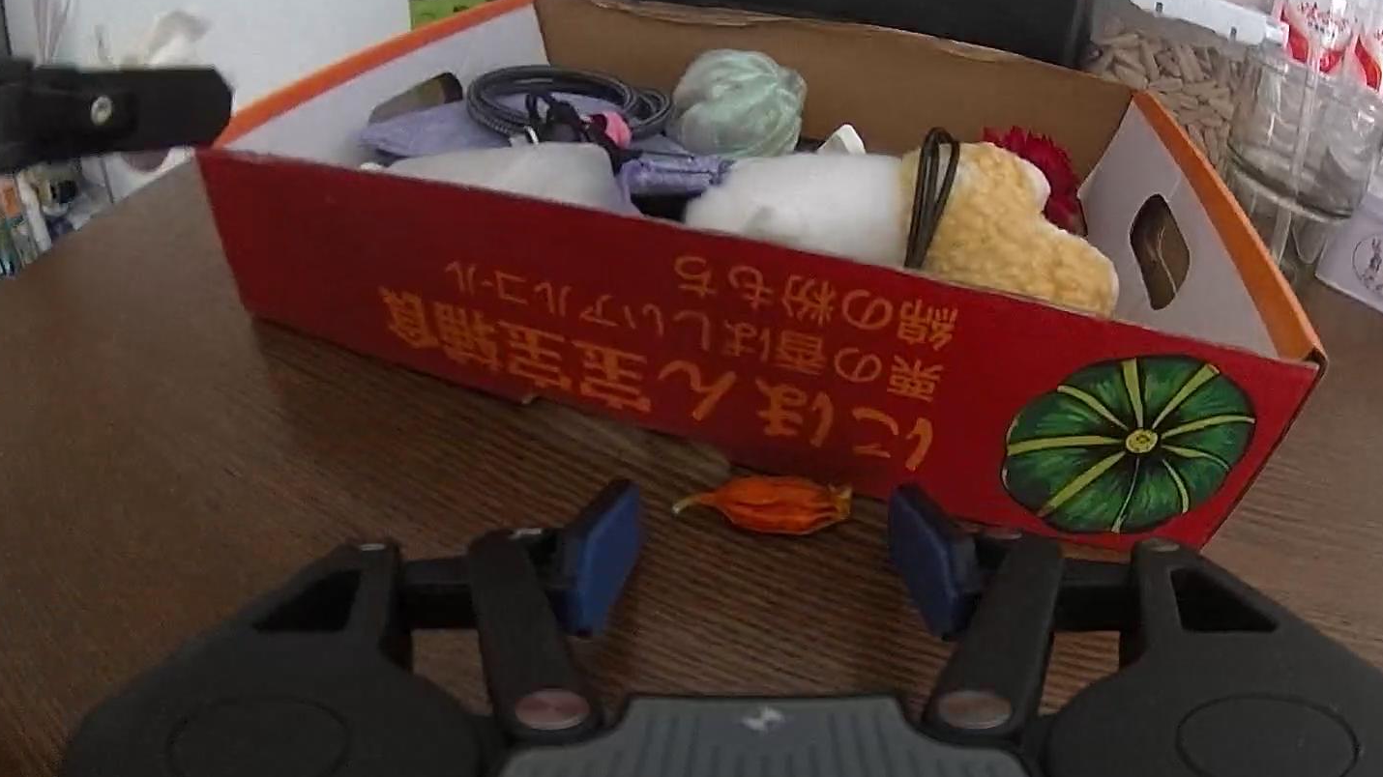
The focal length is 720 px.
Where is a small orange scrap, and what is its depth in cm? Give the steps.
Position in the image: (765, 505)
Edges: (683, 499), (849, 509)
Apparent span = sqrt((849 - 683)^2 + (509 - 499)^2) = 166 px
Actual span: about 4.1 cm
Distance from the camera = focal length * actual span / apparent span = 720 * 4.1 / 166 = 17.8 cm
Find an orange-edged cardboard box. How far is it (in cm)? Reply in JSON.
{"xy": [1040, 417], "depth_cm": 15.0}
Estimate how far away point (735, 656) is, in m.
0.14
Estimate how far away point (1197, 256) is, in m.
0.20
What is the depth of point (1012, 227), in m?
0.19
